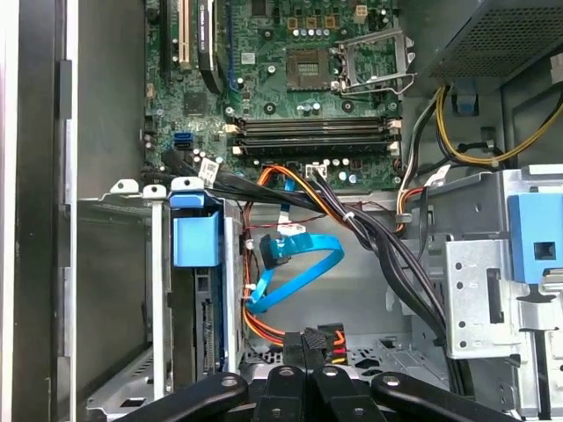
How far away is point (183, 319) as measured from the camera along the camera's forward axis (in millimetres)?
189

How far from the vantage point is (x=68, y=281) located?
6.90 inches

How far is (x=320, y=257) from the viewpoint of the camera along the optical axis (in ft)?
1.13

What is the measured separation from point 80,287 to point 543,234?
0.27 meters

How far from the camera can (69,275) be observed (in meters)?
0.18

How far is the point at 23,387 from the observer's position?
0.540ft

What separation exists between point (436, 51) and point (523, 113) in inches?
4.65

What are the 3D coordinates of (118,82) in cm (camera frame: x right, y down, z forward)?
(-12.9, -10.7, 27.8)

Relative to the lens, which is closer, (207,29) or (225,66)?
(207,29)

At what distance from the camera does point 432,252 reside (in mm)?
267

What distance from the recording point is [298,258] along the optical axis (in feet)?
1.12

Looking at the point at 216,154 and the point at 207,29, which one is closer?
the point at 207,29

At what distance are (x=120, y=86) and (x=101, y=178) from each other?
0.284 feet

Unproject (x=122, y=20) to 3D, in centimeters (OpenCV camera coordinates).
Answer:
(-13.1, -16.3, 28.9)

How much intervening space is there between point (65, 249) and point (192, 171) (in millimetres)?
113

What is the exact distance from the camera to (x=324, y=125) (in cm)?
32.7

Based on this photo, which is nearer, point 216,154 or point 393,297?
point 393,297
